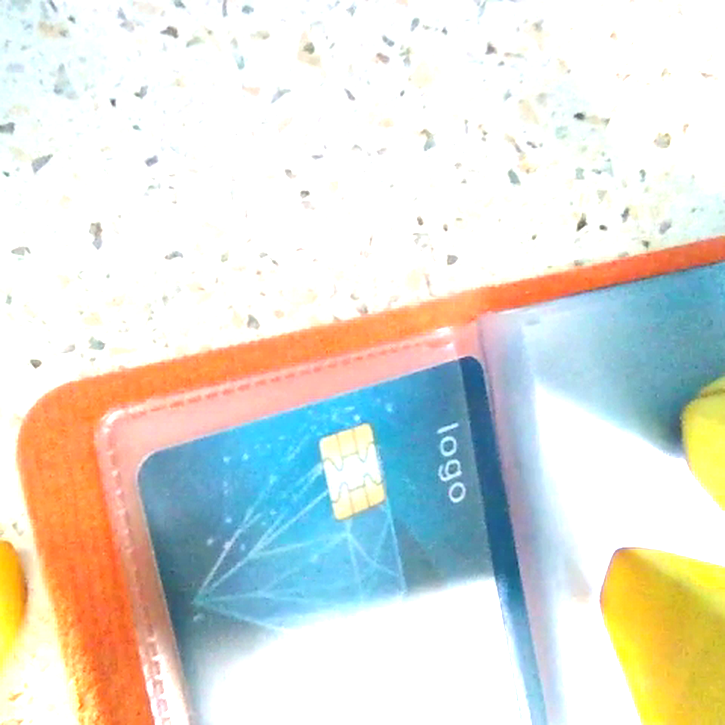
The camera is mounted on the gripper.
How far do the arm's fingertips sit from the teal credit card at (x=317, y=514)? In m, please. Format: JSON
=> {"estimate_m": 0.011}
